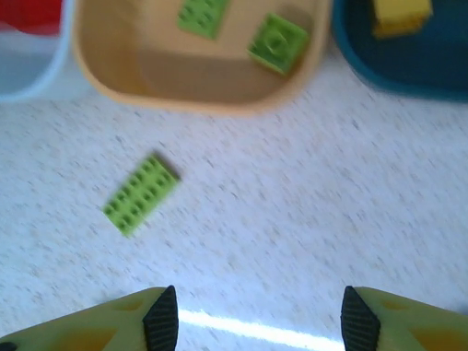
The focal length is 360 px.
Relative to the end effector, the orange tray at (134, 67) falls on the left.
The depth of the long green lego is 28.5 cm.
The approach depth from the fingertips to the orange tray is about 22.6 cm.
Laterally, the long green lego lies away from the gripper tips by 9.2 cm to the left.
